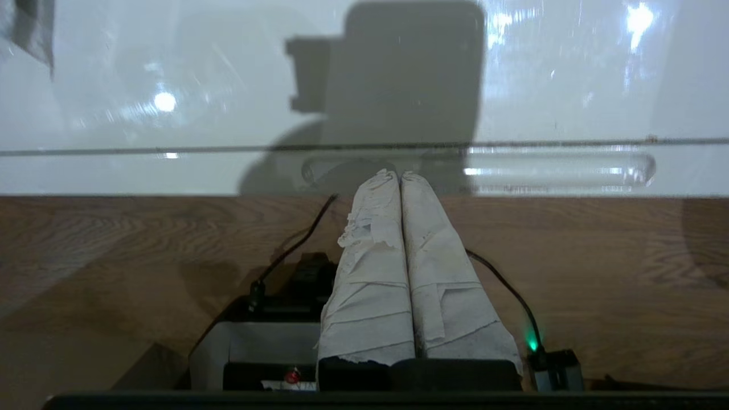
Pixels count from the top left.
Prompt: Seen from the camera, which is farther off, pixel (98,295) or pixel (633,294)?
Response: Pixel (98,295).

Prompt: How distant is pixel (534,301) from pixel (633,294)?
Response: Roughly 20.1 cm.

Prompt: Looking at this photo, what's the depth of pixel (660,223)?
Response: Roughly 70.1 cm.

